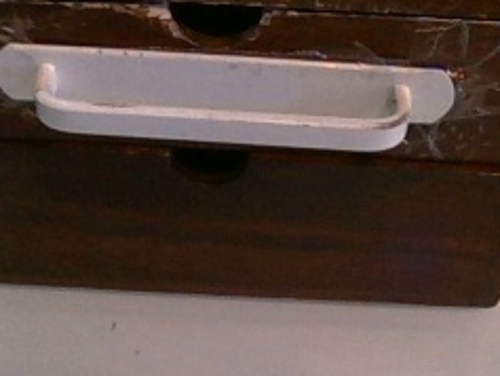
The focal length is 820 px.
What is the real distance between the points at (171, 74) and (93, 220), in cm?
11.5
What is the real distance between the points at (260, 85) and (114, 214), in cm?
10.9
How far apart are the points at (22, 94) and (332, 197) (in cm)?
16.4
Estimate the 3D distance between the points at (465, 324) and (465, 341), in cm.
1.0
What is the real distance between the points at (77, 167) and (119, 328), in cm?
12.0
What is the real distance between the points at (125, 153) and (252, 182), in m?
0.069
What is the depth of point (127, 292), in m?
0.476
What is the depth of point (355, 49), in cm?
36.7
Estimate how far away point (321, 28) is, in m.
0.362
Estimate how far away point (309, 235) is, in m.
0.452
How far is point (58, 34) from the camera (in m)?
0.366
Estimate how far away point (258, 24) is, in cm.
36.3
